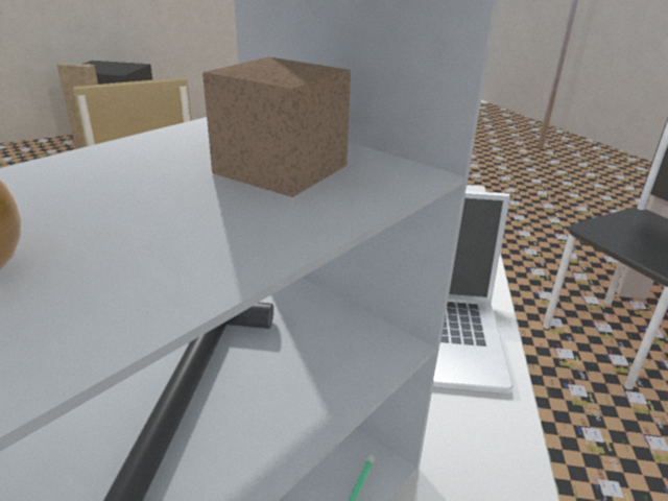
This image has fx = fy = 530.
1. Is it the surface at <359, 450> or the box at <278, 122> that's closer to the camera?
box at <278, 122>
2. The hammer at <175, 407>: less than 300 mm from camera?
Nope.
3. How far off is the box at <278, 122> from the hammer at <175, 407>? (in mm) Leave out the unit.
244
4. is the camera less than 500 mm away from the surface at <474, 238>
Nope.
